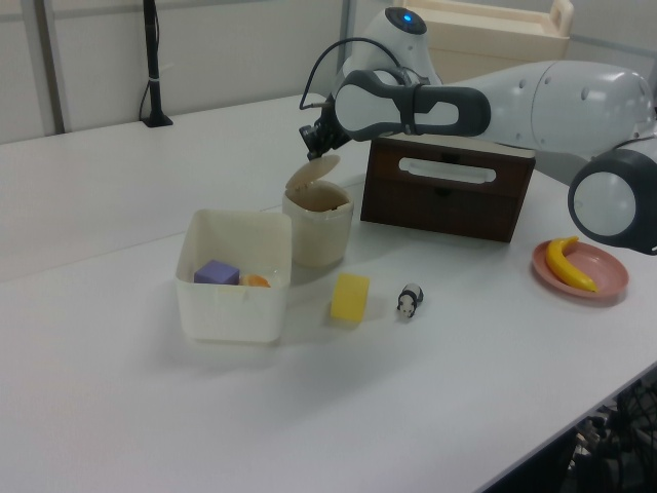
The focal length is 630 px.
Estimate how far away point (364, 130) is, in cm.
89.4
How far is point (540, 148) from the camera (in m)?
0.770
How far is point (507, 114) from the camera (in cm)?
76.0
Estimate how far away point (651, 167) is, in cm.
62.5
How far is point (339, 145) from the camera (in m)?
1.184
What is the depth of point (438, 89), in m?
0.798
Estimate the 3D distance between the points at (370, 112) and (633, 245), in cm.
39.0
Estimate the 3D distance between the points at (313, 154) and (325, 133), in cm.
7.6
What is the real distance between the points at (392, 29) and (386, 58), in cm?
4.5
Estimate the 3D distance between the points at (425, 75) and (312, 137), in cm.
26.4
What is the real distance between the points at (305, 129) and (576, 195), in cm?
56.3
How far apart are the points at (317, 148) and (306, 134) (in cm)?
6.2
